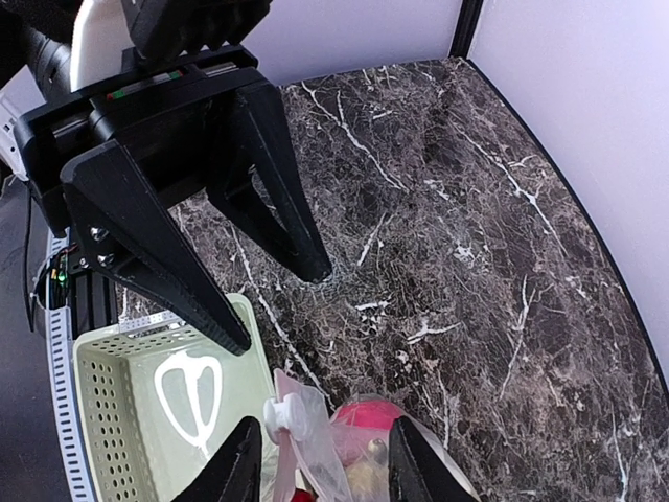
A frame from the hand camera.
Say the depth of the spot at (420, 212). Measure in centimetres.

about 47.3 cm

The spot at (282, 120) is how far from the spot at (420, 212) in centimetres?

about 37.2 cm

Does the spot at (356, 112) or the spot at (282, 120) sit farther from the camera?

the spot at (356, 112)

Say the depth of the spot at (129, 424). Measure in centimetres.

about 34.4 cm

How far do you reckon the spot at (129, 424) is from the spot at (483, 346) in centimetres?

about 43.2 cm

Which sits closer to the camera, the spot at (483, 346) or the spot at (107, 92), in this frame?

the spot at (107, 92)

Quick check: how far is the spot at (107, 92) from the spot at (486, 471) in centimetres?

about 46.2 cm

